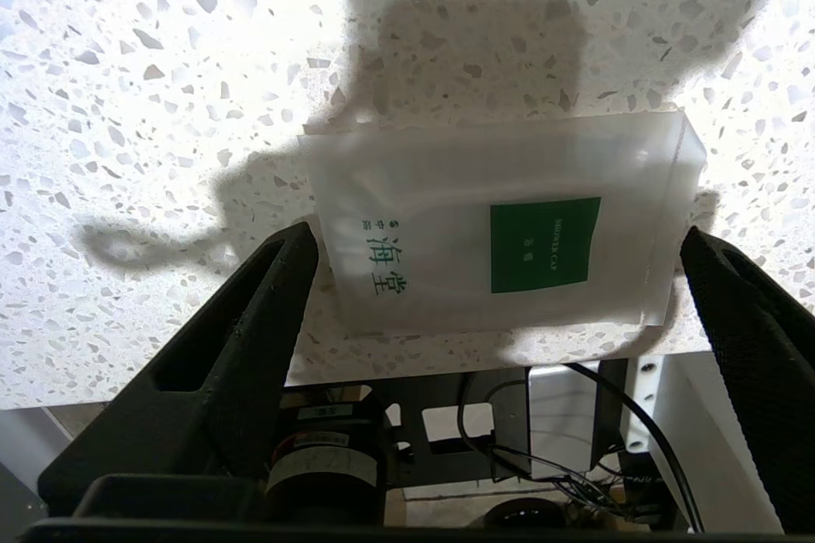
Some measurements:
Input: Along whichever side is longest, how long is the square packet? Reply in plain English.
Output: Looks like 3.8 inches.
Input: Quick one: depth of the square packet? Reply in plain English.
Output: The square packet sits about 5.2 inches away.
